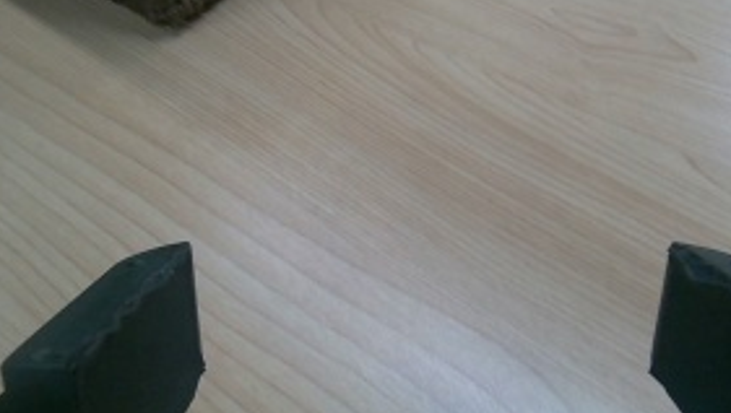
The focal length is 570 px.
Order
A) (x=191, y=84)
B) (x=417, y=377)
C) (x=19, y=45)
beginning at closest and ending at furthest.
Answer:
(x=417, y=377), (x=191, y=84), (x=19, y=45)

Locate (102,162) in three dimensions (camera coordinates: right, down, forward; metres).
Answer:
(-0.104, -0.017, 0.227)

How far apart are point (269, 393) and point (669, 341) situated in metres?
0.118

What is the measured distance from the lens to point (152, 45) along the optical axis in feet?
0.867

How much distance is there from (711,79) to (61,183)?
25.6 centimetres

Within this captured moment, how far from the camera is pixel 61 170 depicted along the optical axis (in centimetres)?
22.7

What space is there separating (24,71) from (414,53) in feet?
0.586

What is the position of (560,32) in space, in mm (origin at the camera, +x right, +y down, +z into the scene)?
(82, -73, 240)

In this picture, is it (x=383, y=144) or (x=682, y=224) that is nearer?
(x=682, y=224)

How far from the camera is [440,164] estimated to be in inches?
8.18

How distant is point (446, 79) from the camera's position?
0.232m

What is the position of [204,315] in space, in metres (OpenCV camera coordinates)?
(-0.053, 0.036, 0.185)

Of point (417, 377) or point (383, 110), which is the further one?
point (383, 110)

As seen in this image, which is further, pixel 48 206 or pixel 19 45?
pixel 19 45

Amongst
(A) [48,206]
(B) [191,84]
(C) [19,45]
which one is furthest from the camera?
(C) [19,45]

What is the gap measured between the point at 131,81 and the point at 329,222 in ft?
0.394

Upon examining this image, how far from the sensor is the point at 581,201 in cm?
19.3

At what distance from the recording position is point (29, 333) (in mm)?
188

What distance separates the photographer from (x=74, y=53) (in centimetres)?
26.8

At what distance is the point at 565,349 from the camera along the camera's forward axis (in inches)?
6.50

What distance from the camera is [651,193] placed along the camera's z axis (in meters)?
0.191

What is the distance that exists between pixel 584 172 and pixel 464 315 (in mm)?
70

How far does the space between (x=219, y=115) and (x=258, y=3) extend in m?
0.070
